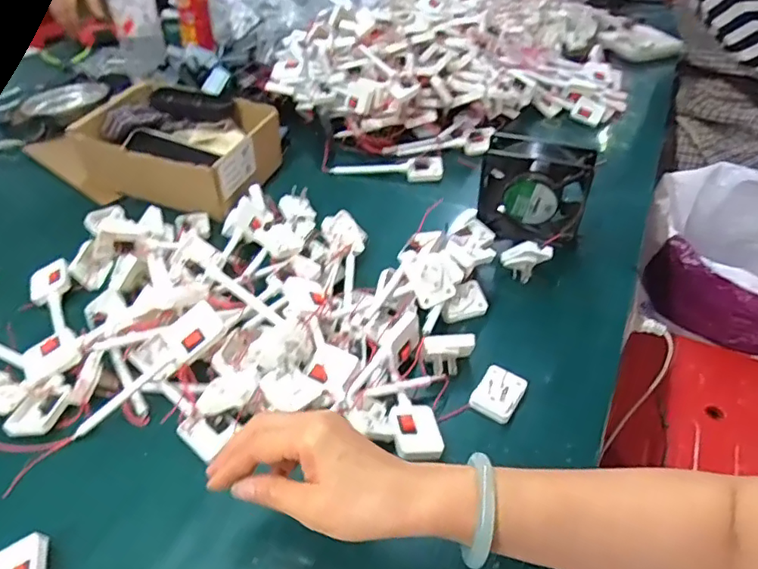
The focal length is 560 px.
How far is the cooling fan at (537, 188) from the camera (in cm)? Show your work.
Opposite edges: (479, 180), (587, 201)
Real size ~ 12.5 cm
Size in pixels = sqrt((587 - 479)**2 + (201 - 180)**2) = 110 px
Depth = focal length * real size / size in pixels = 560 * 12.5 / 110 = 63.6 cm
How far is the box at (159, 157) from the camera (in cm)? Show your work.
Opposite edges: (24, 147), (267, 180)
Real size ~ 32.8 cm
Size in pixels = sqrt((267 - 24)**2 + (180 - 147)**2) = 245 px
Depth = focal length * real size / size in pixels = 560 * 32.8 / 245 = 75.0 cm
